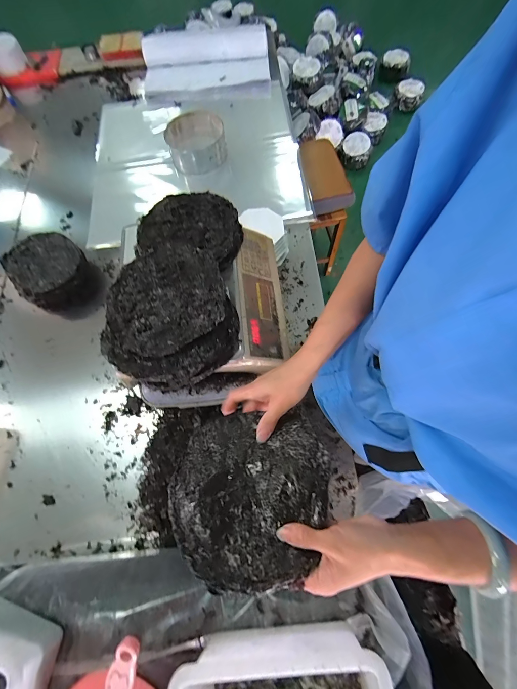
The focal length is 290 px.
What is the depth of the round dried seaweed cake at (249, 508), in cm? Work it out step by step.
Endpoints: (249, 414), (249, 594)
Physical span ≈ 22.1 cm
Apparent span = 594 − 414 = 180 px
Distance = focal length × physical span ÷ apparent span = 290 × 22.1 ÷ 180 = 35.6 cm
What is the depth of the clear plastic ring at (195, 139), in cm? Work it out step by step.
Endpoints: (196, 110), (196, 175)
Physical span ≈ 22.8 cm
Apparent span = 175 − 110 = 65 px
Distance = focal length × physical span ÷ apparent span = 290 × 22.8 ÷ 65 = 101.7 cm
